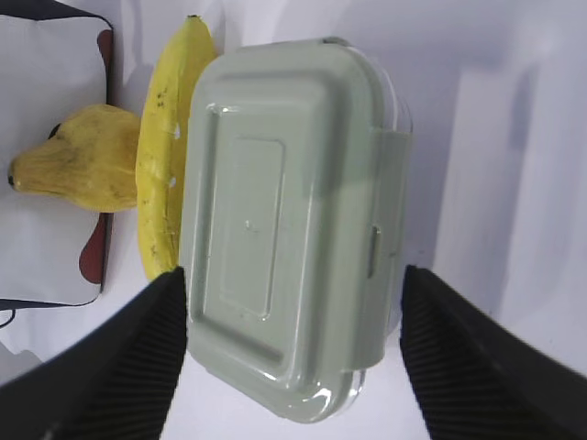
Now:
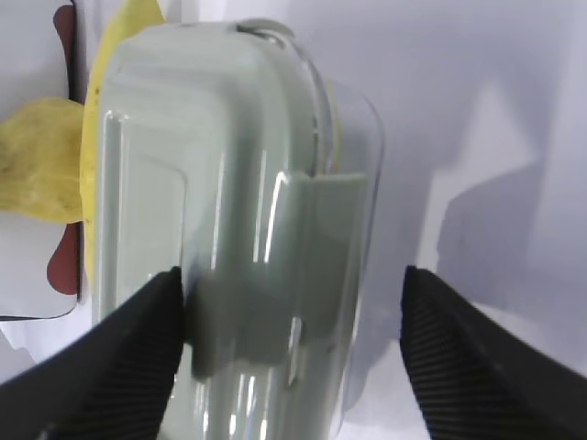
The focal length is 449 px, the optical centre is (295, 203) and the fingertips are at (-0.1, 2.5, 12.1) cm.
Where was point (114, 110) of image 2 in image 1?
[216, 103]
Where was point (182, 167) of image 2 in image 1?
[280, 139]
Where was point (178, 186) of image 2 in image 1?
[276, 153]
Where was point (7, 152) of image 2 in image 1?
[71, 147]
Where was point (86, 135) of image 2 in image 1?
[145, 132]
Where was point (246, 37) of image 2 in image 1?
[333, 45]
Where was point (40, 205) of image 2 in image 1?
[93, 193]
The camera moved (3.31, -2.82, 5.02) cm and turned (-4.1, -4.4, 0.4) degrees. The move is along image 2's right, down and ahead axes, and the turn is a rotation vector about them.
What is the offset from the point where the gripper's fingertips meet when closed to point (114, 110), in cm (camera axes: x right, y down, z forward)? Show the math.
Match in image 1: (216, 103)
Lens distortion: small
Without the rotation = (216, 103) rotated by (4.1, 4.4, -0.4) degrees = (249, 70)
Disparity in x = 249 - 114 = 135 px
Pixels from centre = 249 - 295 = -46 px
Depth = (focal length * move right - pixels from centre * move ahead) / disparity = (449 * 3.31 - (-46) * 5.02) / 135 = (1486.19 - (-230.92)) / 135 = 1717.11 / 135 = 12.7 cm
Right of the camera = (x - centre x) * depth / focal length = (114 - 295) * 12.7 / 449 = -5.1 cm
Down from the camera = (y - centre y) * depth / focal length = (110 - 203) * 12.7 / 449 = -2.6 cm
Offset = (right, down, depth) - fingertips = (-5.1, -2.6, 12.7) - (-0.1, 2.5, 12.1) = (-5.0, -5.1, 0.6) cm
Would closing now pinch that exact spot? no
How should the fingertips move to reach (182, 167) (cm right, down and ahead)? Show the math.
Match in image 1: (280, 139)
Lens distortion: small
Without the rotation = (280, 139) rotated by (4.1, 4.4, -0.4) degrees = (314, 106)
Disparity in x = 314 - 182 = 132 px
Pixels from centre = 314 - 295 = 19 px
Depth = (focal length * move right - pixels from centre * move ahead) / disparity = (449 * 3.31 - 19 * 5.02) / 132 = (1486.19 - 95.38) / 132 = 1390.81 / 132 = 10.5 cm
Right of the camera = (x - centre x) * depth / focal length = (182 - 295) * 10.5 / 449 = -2.6 cm
Down from the camera = (y - centre y) * depth / focal length = (167 - 203) * 10.5 / 449 = -0.8 cm
Offset = (right, down, depth) - fingertips = (-2.6, -0.8, 10.5) - (-0.1, 2.5, 12.1) = (-2.5, -3.3, -1.6) cm
Would closing now pinch that exact spot? no
